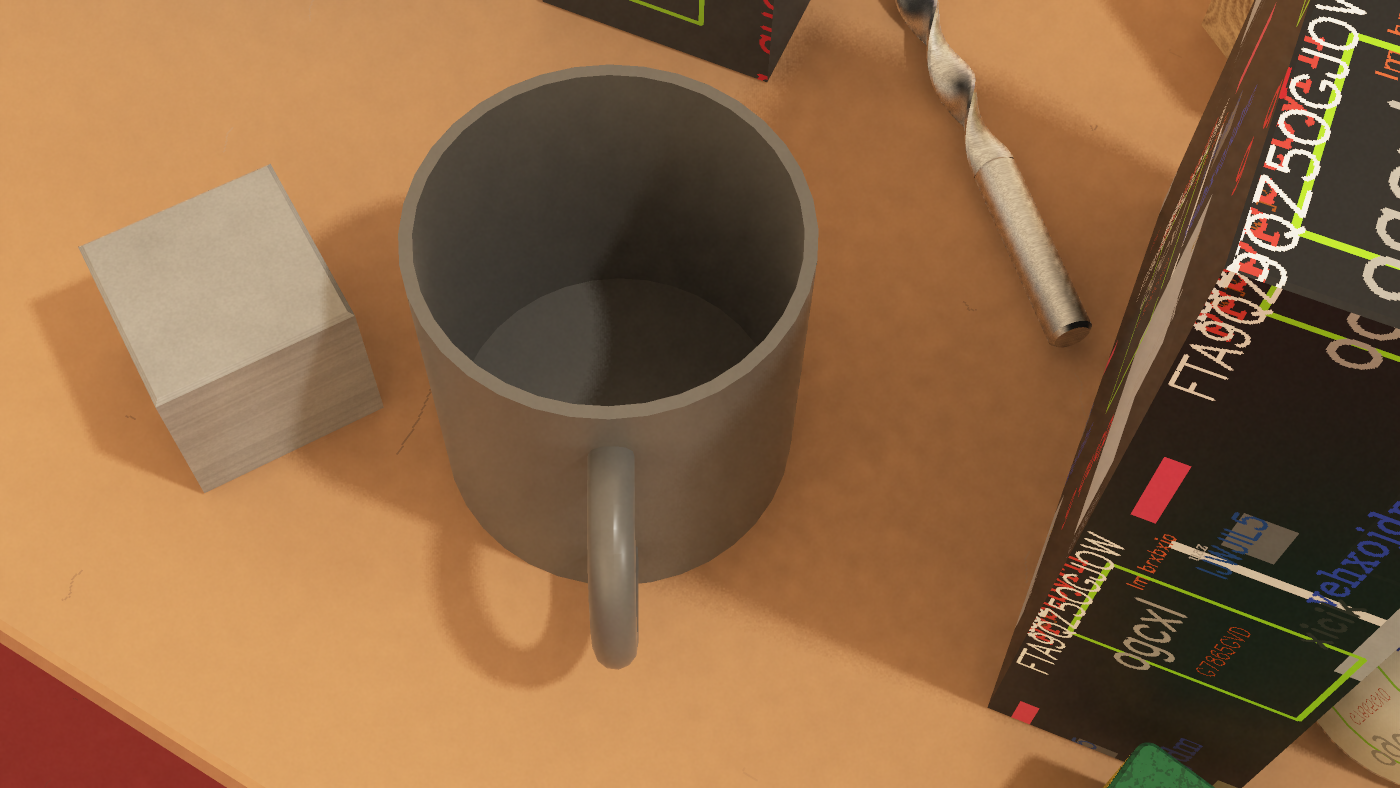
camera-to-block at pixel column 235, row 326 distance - 41cm.
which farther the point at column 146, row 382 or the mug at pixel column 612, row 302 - The mug at pixel column 612, row 302.
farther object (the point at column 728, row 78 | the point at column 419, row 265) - The point at column 728, row 78.
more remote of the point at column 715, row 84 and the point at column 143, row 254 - The point at column 715, row 84.
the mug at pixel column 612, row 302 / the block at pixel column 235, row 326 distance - 10cm.
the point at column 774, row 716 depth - 42cm.
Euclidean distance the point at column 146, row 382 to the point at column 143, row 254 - 4cm.
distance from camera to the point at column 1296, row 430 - 27cm.
